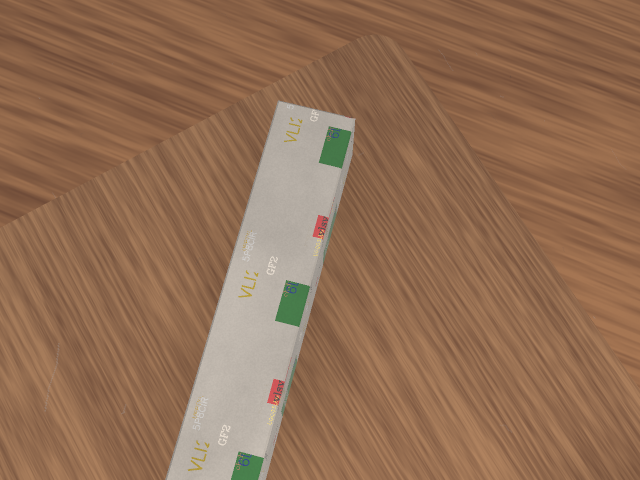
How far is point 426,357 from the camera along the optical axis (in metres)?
0.488

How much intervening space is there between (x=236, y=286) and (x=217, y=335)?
0.079 feet

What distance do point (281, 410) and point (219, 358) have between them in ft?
0.142

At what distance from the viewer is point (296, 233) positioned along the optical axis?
45.9 centimetres

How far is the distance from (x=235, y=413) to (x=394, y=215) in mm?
140

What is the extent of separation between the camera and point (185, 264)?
1.648 feet

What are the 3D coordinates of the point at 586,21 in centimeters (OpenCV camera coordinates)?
(14.8, -12.1, 54.7)

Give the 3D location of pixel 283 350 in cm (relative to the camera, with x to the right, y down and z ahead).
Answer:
(-1.6, 4.9, 44.1)

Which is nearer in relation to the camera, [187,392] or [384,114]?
[187,392]

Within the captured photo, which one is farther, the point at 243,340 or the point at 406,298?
the point at 406,298

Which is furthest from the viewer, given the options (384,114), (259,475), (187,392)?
(384,114)

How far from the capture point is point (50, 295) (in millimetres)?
497

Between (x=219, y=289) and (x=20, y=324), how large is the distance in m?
0.101

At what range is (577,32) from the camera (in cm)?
54.5

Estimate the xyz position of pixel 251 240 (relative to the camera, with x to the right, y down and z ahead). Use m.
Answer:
(-0.032, 0.000, 0.457)

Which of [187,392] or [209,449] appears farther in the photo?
[187,392]

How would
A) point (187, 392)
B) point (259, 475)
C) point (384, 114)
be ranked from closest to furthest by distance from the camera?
point (259, 475)
point (187, 392)
point (384, 114)

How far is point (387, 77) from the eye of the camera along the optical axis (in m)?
0.535

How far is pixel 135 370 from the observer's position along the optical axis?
48.5cm

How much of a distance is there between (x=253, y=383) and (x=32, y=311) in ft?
0.432

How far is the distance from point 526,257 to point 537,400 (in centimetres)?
7.3

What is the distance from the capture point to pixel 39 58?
1.770 ft

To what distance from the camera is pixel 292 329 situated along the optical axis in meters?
0.444
